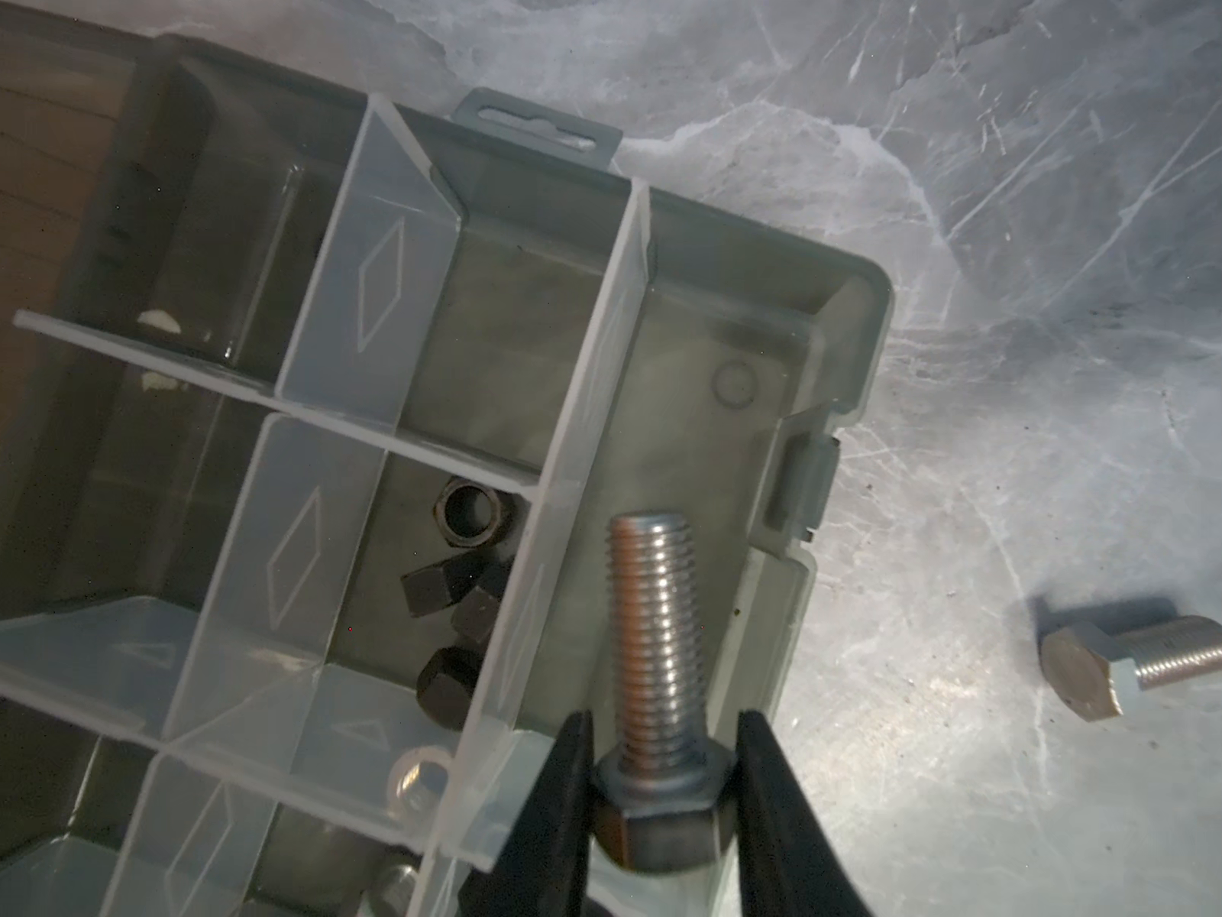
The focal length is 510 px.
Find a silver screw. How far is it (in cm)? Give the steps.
Location: (1098, 670)
Edges: (1053, 689), (1209, 619)
Size in the image = sqrt((1209 - 1053)^2 + (689 - 619)^2) = 171 px
True size ≈ 5.2 cm
Depth = focal length * true size / size in the image = 510 * 5.2 / 171 = 15.5 cm
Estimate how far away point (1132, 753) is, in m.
0.17
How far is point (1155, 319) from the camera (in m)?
0.17
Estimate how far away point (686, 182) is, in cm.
17.7
